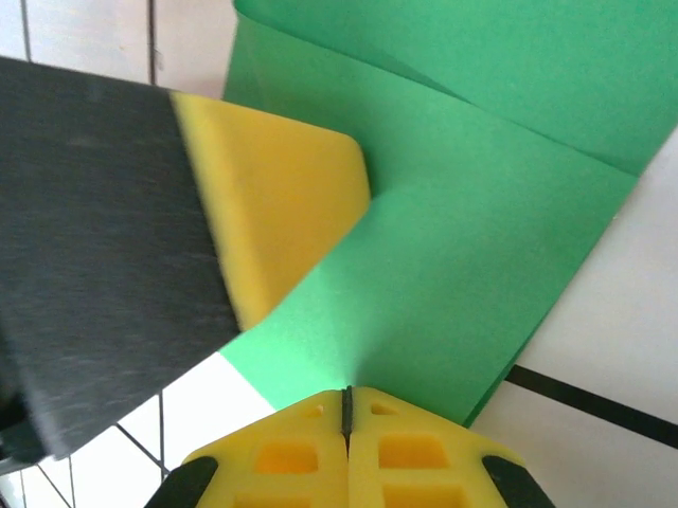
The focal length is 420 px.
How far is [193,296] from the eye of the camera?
61 millimetres

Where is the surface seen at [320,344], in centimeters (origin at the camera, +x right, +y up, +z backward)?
(-0.5, -2.2, -10.6)

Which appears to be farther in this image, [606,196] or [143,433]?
[143,433]

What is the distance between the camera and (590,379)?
71mm

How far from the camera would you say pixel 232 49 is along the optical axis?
0.11m

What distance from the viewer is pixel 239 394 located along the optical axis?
13.2cm

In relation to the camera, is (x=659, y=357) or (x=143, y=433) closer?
(x=659, y=357)

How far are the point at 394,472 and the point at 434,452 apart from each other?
0.01m

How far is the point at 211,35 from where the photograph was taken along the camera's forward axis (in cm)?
11.1

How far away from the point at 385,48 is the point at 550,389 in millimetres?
72

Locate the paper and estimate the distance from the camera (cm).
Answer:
(477, 264), 7.9 cm

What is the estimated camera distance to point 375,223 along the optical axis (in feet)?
0.30

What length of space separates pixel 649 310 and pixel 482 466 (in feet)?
0.12

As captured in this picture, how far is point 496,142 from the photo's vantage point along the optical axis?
0.240ft

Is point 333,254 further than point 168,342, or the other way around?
point 333,254

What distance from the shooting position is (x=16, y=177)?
0.05 meters

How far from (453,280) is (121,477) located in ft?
0.67

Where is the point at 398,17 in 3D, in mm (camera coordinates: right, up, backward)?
(12, 46, -80)
